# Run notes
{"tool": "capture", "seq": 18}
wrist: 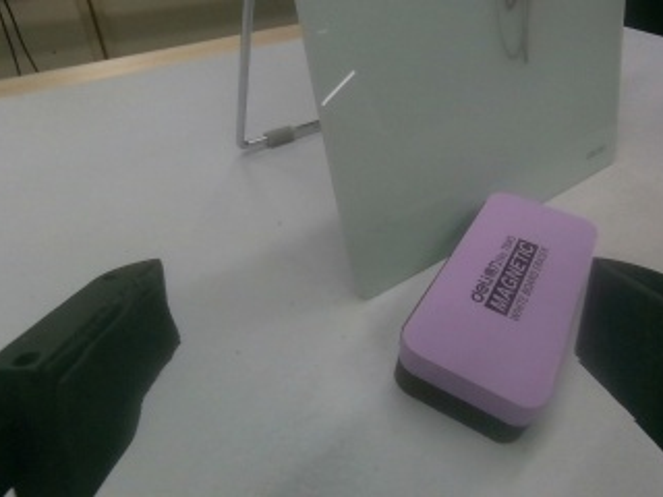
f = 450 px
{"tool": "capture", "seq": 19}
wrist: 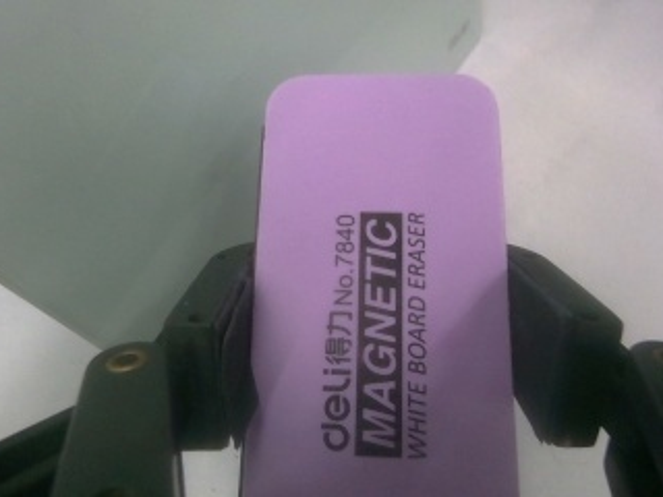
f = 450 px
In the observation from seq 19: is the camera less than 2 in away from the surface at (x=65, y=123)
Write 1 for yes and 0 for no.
0
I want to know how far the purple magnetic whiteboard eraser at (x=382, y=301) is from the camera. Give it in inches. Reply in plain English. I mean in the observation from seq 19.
The purple magnetic whiteboard eraser at (x=382, y=301) sits about 3.3 in away.
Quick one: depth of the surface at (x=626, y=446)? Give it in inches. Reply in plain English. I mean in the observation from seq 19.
I'd say 2.5 in.
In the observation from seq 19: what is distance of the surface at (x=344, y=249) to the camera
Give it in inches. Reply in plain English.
It's roughly 3.4 in from the lens.
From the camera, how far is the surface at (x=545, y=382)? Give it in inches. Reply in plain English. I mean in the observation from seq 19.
Roughly 2.9 in.
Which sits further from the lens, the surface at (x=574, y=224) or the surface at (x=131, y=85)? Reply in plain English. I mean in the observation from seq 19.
Farther: the surface at (x=574, y=224)
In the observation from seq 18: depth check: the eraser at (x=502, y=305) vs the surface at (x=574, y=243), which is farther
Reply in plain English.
The surface at (x=574, y=243), by depth.
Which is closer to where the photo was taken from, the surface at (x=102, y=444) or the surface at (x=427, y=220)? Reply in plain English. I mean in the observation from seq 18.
The surface at (x=102, y=444) is closest.
